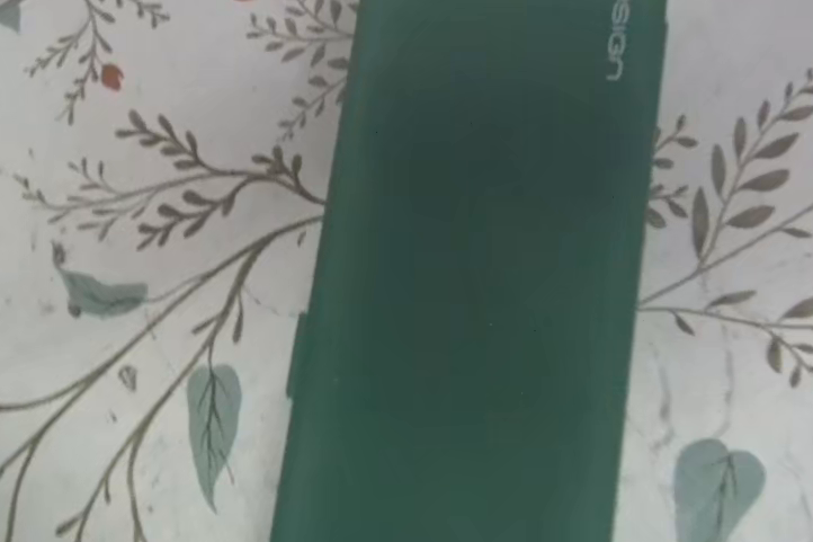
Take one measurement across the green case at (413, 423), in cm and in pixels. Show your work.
Real size ~ 6.9 cm
Edge pixels: (292, 406), (619, 454)
Size in the image = sqrt((619 - 292)**2 + (454 - 406)**2) = 331 px
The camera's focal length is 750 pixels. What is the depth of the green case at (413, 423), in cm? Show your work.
Distance from the camera = focal length * real size / size in the image = 750 * 6.9 / 331 = 15.6 cm
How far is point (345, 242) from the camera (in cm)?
16.6
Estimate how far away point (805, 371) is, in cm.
17.0
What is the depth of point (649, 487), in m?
0.172
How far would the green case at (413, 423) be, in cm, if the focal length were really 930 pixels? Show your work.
Distance from the camera = focal length * real size / size in the image = 930 * 6.9 / 331 = 19.4 cm
